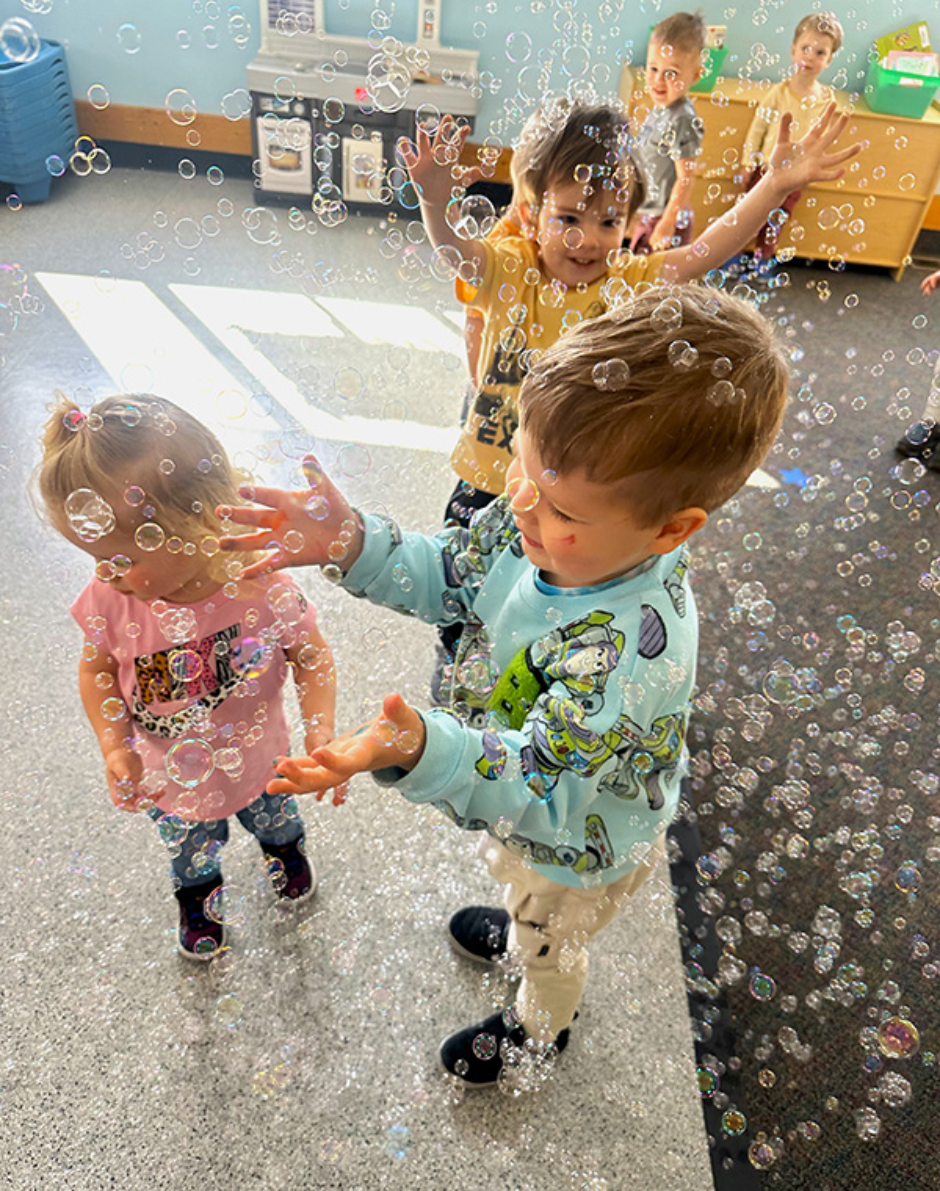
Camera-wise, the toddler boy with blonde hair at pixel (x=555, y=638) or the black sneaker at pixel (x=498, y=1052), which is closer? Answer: the toddler boy with blonde hair
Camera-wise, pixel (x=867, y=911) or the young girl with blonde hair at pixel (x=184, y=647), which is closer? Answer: the young girl with blonde hair at pixel (x=184, y=647)
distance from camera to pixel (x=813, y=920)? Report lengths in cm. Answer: roughly 177 centimetres
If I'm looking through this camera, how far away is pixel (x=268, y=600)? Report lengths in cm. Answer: roughly 132 centimetres
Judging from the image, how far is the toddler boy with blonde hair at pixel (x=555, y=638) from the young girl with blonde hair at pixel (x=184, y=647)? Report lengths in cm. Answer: roughly 44 centimetres
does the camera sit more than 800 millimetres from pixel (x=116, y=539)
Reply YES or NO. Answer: YES
